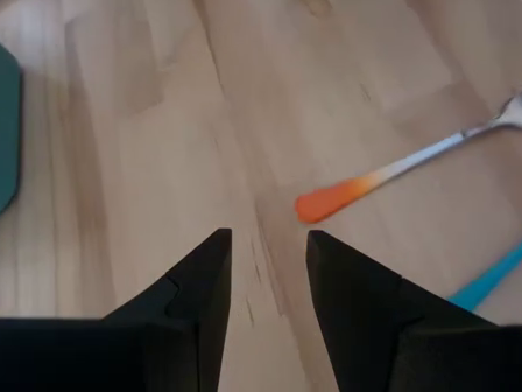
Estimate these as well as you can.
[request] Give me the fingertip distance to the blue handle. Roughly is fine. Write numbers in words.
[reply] One hundred twenty-two millimetres.
